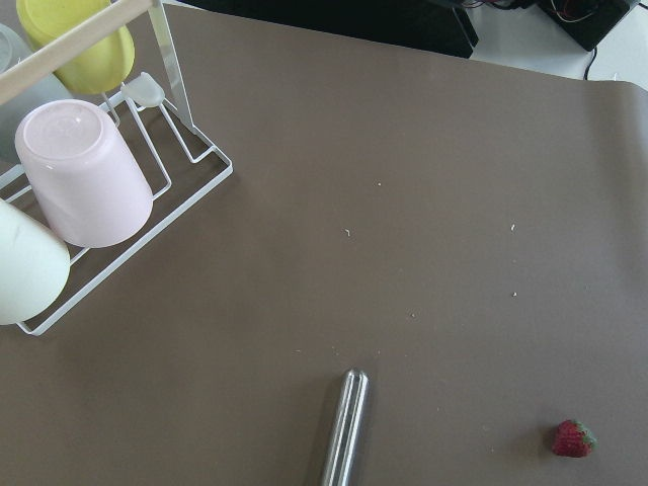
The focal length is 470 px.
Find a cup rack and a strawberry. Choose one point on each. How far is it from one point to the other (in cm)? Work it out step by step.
Cup rack: at (57, 53), depth ≈ 28.4 cm
Strawberry: at (574, 440), depth ≈ 41.1 cm
Difference across the image ≈ 47.8 cm
Depth difference = 41.1 - 28.4 = 12.7 cm
Straight-line distance = sqrt(difference across the image^2 + depth difference^2) = sqrt(47.8^2 + 12.7^2) = 49.5 cm
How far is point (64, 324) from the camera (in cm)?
40.2
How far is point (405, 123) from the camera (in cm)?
51.1
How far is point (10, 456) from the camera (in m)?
0.367
